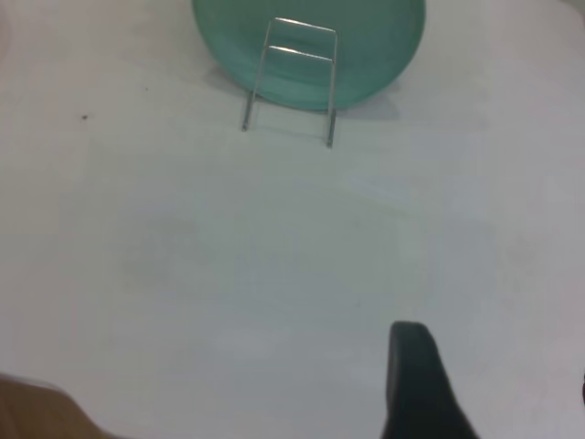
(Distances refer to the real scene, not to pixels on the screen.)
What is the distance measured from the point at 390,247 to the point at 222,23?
0.844 ft

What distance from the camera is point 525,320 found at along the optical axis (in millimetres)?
474

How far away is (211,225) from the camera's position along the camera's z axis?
0.491 metres

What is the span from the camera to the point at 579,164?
569mm

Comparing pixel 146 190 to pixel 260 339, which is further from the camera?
pixel 146 190

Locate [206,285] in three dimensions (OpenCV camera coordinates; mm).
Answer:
(-68, 51, 461)

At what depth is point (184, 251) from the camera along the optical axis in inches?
18.72

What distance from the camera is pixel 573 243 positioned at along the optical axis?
519 millimetres

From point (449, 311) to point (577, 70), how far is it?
358 mm

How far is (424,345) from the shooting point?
116 millimetres

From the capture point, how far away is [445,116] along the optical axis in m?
0.585

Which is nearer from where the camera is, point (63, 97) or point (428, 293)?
point (428, 293)

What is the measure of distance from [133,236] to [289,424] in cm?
20.2

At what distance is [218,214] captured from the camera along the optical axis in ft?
1.632

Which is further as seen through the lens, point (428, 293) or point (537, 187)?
point (537, 187)

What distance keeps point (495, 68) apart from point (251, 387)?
0.447m

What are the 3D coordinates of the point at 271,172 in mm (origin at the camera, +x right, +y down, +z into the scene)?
(-15, -49, 527)

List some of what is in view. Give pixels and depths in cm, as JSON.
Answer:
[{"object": "rack", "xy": [303, 51], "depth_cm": 52.7}]
